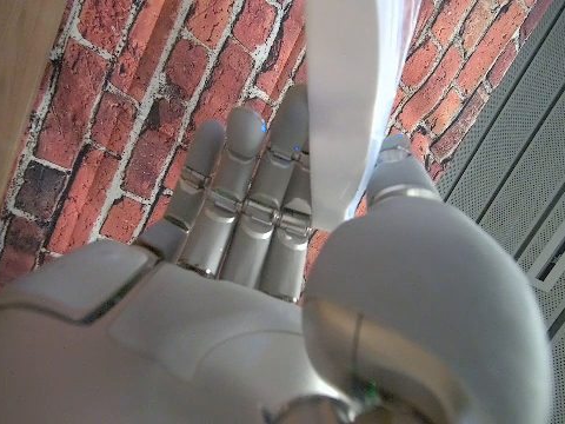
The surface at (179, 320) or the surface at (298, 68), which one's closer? the surface at (179, 320)
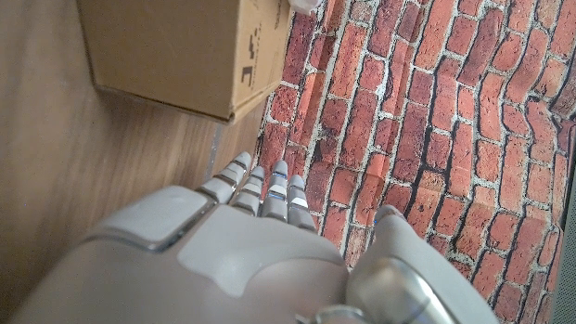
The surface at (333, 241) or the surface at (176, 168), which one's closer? the surface at (176, 168)
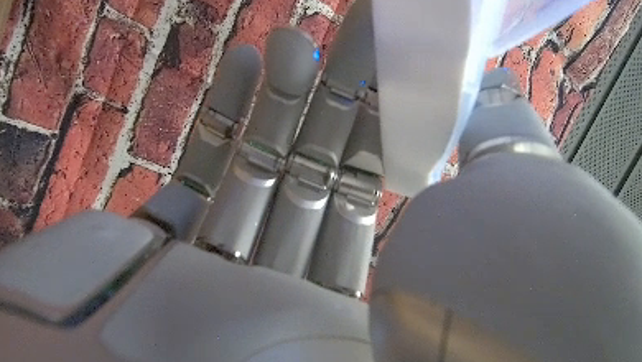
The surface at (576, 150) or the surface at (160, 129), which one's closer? the surface at (160, 129)
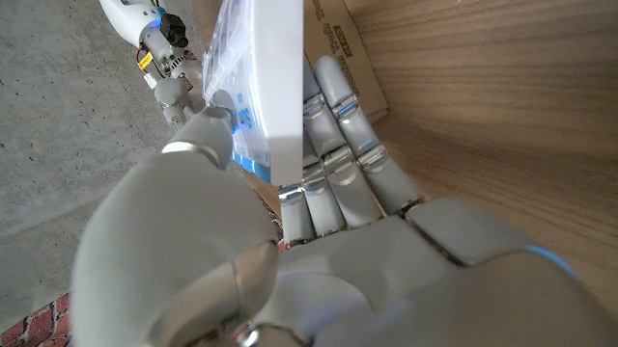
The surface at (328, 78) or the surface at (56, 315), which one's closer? the surface at (328, 78)
